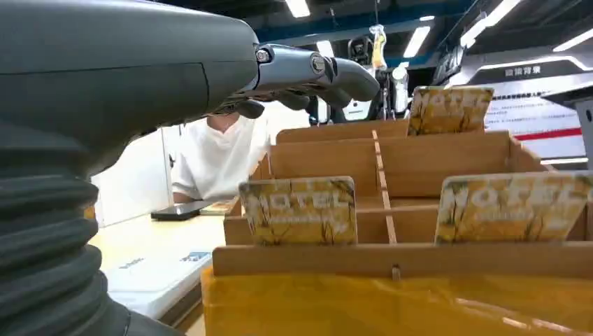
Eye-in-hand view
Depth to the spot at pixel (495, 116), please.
It's roughly 5900mm from the lens.
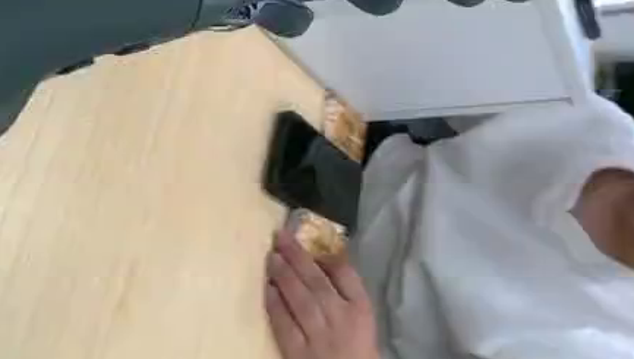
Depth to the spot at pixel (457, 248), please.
It's roughly 725mm from the lens.
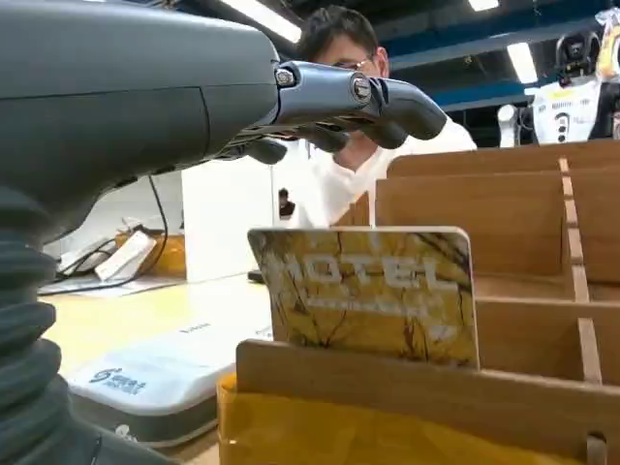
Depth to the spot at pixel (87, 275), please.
It's roughly 703mm from the lens.
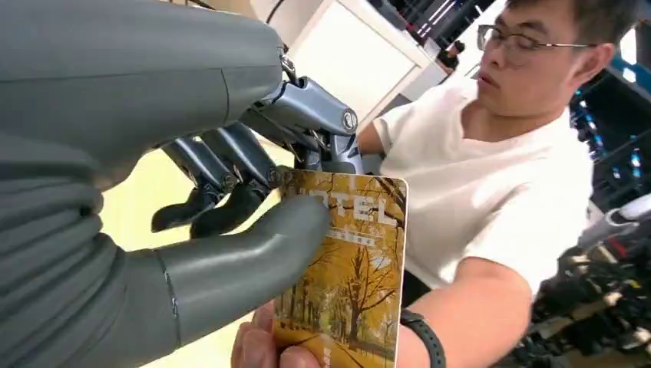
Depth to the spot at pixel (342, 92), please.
It's roughly 511mm from the lens.
